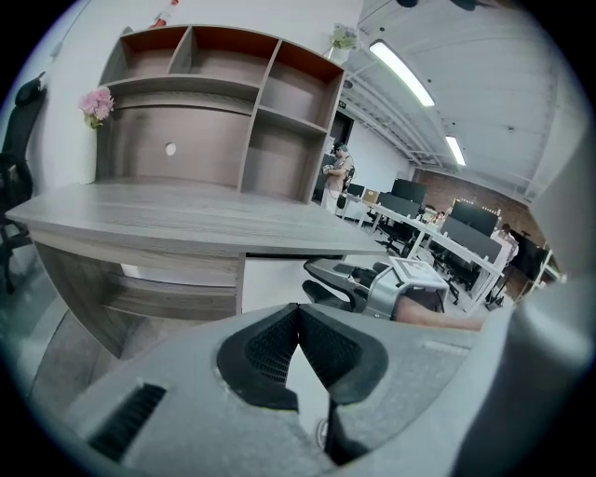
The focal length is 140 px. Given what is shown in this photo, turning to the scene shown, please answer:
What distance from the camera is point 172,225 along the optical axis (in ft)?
0.497

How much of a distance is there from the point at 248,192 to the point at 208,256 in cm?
31.9

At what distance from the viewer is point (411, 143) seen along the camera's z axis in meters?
2.883

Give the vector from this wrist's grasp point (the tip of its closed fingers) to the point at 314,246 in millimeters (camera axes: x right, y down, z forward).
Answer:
(16, -39, 104)

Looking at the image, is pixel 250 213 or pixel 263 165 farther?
pixel 263 165

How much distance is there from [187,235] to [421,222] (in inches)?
100.18

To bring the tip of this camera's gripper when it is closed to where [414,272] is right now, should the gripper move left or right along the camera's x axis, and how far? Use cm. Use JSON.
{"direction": "right", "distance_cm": 12.6}

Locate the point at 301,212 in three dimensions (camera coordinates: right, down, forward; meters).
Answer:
(0.008, -0.067, 0.381)

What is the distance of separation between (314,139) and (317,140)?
2.4cm

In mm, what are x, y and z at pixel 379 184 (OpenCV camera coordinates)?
(2439, -1578, 3753)

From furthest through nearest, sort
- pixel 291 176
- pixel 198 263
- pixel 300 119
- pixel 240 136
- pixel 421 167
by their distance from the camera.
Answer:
pixel 421 167 > pixel 291 176 > pixel 240 136 > pixel 300 119 > pixel 198 263

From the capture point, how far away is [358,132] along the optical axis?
9.476 feet

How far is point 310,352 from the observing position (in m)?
0.089

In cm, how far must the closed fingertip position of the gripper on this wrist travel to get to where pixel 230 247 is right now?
11.1

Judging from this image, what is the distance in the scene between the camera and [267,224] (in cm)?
24.0

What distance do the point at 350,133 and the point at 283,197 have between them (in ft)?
11.701

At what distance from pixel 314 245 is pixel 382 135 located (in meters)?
4.580

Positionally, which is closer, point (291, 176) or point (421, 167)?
point (291, 176)

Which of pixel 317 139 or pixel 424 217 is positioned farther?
pixel 424 217

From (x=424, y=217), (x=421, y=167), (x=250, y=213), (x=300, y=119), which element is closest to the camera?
(x=250, y=213)

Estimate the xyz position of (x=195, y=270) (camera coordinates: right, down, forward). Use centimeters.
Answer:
(-17.1, 5.6, 20.0)

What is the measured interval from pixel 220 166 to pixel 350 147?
11.803 feet

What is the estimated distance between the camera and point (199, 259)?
0.193 metres

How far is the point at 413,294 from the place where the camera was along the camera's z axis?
119mm

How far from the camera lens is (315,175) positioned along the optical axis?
0.494 metres

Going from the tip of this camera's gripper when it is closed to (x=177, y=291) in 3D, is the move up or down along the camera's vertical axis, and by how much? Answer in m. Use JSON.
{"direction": "down", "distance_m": 0.175}

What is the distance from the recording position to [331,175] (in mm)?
2244
